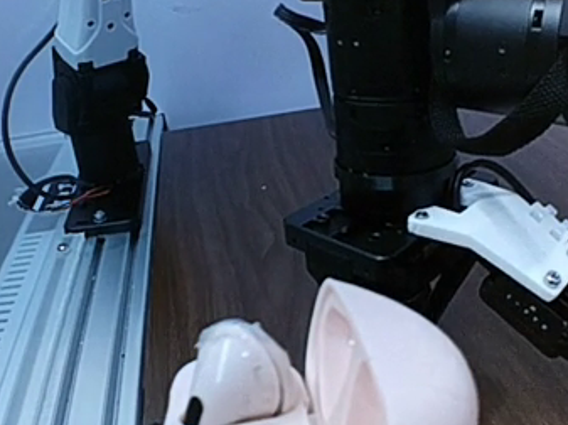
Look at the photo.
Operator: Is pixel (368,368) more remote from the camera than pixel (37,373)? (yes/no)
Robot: no
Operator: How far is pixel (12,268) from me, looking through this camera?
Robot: approximately 43.1 cm
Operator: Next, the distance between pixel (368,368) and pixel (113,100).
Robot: approximately 46.3 cm
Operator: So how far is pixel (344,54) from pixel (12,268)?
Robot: approximately 33.7 cm
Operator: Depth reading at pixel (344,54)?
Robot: approximately 23.1 cm
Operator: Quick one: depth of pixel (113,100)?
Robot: approximately 48.8 cm
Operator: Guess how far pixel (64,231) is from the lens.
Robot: approximately 47.7 cm
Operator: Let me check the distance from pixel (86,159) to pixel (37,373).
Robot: approximately 25.3 cm
